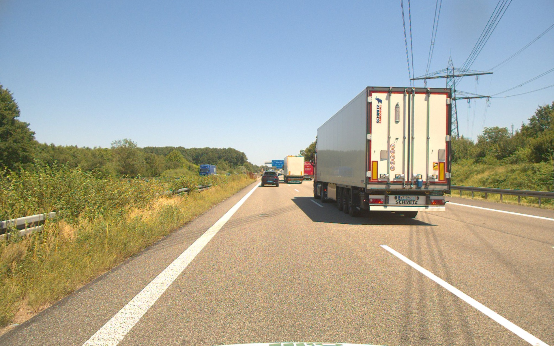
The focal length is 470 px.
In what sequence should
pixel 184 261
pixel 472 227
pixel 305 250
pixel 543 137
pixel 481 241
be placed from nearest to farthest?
pixel 184 261, pixel 305 250, pixel 481 241, pixel 472 227, pixel 543 137

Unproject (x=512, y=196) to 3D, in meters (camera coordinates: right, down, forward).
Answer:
(15.31, 1.65, 30.90)

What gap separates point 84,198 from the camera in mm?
9393

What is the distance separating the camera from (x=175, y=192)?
1918 centimetres

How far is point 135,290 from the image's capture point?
6.11 metres

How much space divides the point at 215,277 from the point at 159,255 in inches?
89.8

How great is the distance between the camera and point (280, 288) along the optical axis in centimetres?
630

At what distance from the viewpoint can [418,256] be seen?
8.84 m

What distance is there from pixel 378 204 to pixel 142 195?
6.81m

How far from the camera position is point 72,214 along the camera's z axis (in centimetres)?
905

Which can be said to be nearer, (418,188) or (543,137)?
(418,188)

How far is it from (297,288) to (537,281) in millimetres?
3573

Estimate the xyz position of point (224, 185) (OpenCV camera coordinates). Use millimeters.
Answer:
(-4451, 1143, 36062)

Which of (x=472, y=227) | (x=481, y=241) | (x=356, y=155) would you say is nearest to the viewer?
(x=481, y=241)

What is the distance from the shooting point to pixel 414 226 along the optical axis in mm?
14005

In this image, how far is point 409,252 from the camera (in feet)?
30.3

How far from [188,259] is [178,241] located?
2271 mm

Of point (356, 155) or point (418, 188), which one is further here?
point (356, 155)

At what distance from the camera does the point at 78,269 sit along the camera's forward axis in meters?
6.53

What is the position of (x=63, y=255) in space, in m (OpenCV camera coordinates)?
(-3.41, 1.27, 7.26)

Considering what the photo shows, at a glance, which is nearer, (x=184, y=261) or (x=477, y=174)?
(x=184, y=261)

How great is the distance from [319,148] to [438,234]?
1615cm

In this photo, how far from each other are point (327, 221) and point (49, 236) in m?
9.42
